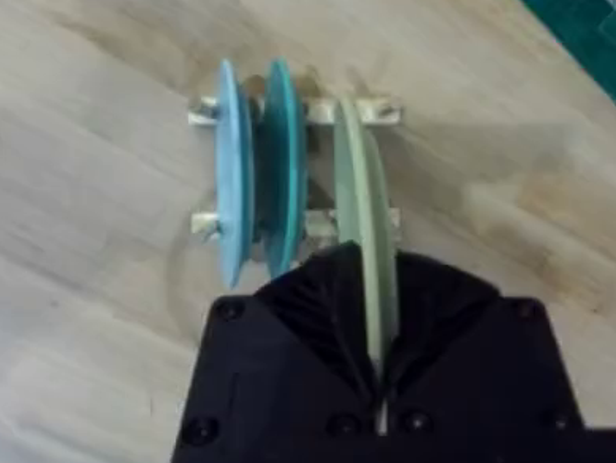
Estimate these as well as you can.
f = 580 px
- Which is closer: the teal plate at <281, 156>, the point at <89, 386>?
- the teal plate at <281, 156>
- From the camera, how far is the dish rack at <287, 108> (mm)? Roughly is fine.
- about 255 millimeters
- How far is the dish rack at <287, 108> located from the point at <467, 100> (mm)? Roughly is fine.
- about 160 millimeters
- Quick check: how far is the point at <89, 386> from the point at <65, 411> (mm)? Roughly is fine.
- about 22 millimeters
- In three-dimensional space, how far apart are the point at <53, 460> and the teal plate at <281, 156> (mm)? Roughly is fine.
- about 261 millimeters
